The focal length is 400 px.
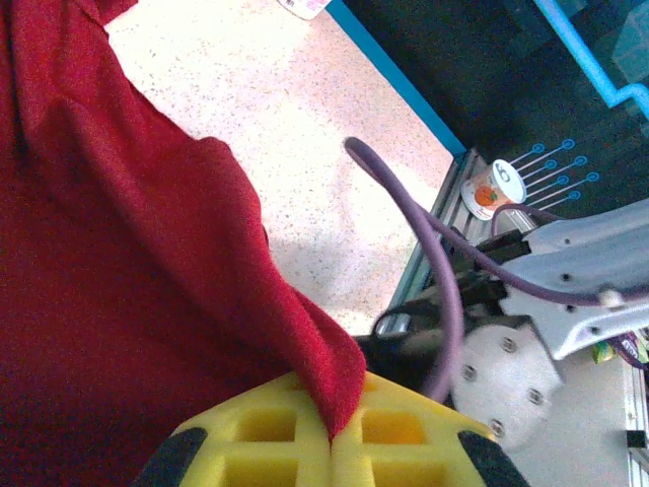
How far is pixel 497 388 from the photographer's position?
7.40 inches

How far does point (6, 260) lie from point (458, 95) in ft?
2.11

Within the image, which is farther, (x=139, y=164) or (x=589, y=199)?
(x=589, y=199)

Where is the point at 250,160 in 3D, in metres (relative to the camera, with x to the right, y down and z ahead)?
(-0.075, -0.084, 0.406)

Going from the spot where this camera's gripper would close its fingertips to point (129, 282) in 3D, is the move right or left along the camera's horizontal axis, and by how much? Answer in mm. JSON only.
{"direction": "left", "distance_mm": 129}

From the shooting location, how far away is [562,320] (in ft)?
0.76

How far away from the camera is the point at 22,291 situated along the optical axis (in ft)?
0.78

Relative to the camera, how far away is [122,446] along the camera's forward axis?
0.756 feet

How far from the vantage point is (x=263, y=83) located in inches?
17.92

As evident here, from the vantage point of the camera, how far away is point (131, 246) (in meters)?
0.26

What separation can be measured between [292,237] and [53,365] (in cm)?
22.8

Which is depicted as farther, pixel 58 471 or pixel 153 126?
pixel 153 126

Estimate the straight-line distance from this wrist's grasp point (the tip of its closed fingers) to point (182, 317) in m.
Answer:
0.18

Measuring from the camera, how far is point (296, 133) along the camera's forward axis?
1.504ft

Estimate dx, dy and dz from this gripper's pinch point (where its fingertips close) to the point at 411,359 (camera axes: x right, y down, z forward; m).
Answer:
(0.045, 0.028, 0.119)

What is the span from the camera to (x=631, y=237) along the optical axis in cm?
21.6

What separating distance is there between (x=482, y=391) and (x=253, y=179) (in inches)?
11.49

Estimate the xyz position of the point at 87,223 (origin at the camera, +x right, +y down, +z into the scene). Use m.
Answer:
(-0.159, -0.013, 0.263)

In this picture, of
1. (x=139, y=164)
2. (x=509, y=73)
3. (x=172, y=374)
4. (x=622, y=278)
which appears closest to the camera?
(x=622, y=278)

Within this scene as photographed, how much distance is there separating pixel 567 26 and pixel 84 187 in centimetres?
61.3

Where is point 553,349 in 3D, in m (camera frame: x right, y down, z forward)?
(0.137, 0.064, 0.234)

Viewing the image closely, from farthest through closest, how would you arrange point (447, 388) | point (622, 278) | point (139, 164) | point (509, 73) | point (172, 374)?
1. point (509, 73)
2. point (139, 164)
3. point (172, 374)
4. point (622, 278)
5. point (447, 388)

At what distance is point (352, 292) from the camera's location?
1.381 ft

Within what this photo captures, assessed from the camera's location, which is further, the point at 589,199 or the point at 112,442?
the point at 589,199

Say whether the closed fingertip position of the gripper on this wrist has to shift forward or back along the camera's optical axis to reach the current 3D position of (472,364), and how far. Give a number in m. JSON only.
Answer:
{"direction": "forward", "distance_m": 0.094}

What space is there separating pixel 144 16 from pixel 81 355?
33.5cm

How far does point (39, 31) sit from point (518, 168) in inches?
26.75
